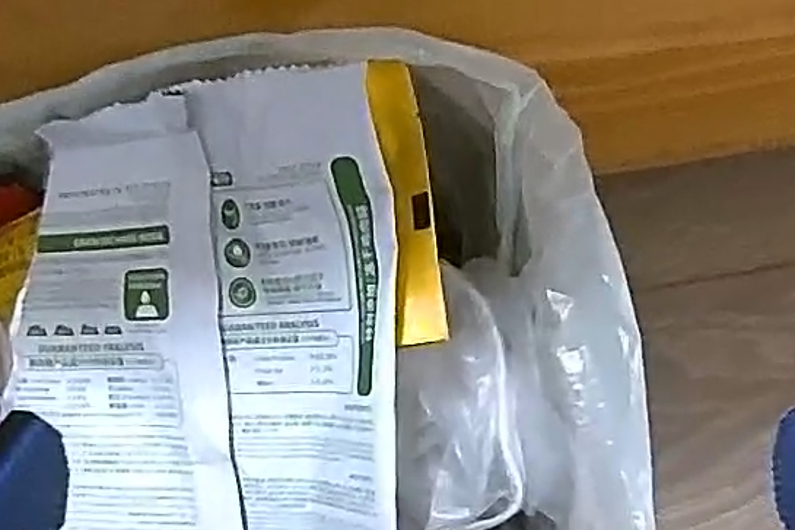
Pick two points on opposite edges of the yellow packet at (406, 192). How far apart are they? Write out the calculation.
Actual span: about 6.9 cm
Edges: (392, 62), (424, 345)
Apparent span = sqrt((424 - 392)^2 + (345 - 62)^2) = 285 px
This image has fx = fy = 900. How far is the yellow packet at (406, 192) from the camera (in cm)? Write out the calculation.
Distance = focal length * actual span / apparent span = 900 * 6.9 / 285 = 21.8 cm
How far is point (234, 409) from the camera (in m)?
0.219
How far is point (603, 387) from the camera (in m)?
0.211
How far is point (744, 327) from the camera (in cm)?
41.7
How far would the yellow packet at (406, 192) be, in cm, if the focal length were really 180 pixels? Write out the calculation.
Distance = focal length * actual span / apparent span = 180 * 6.9 / 285 = 4.4 cm
